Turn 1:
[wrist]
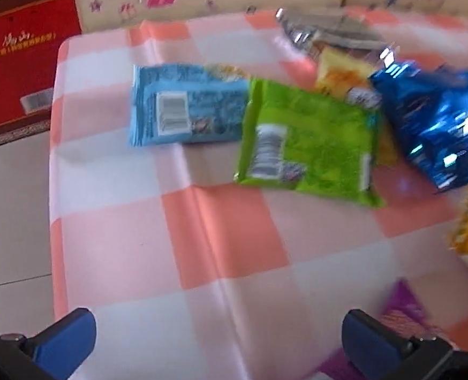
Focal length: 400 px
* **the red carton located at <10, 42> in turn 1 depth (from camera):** 47.7 cm
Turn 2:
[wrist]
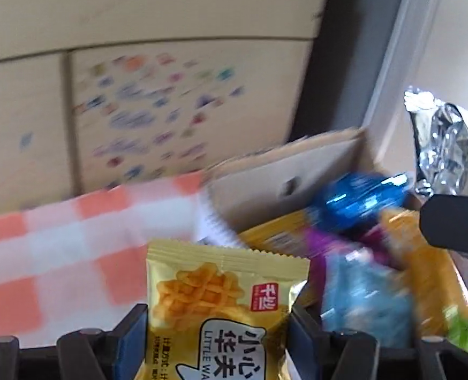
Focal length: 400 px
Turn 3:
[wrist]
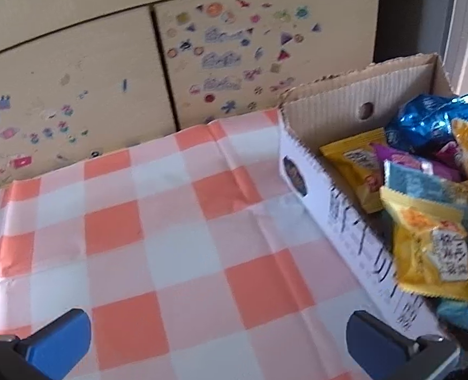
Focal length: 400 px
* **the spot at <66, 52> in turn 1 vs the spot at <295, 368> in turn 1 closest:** the spot at <295, 368> in turn 1
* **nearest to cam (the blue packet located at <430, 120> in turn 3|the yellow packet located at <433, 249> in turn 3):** the yellow packet
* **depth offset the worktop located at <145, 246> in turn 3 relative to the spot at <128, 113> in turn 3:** -10.0 cm
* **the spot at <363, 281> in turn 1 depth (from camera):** 18.5 cm
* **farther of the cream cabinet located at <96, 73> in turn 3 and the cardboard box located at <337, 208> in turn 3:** the cream cabinet
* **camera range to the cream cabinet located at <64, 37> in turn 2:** 30.0 cm
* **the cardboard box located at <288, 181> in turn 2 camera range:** 35.3 cm
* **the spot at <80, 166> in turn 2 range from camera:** 38.6 cm
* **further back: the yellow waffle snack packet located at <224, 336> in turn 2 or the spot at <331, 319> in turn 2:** the spot at <331, 319> in turn 2
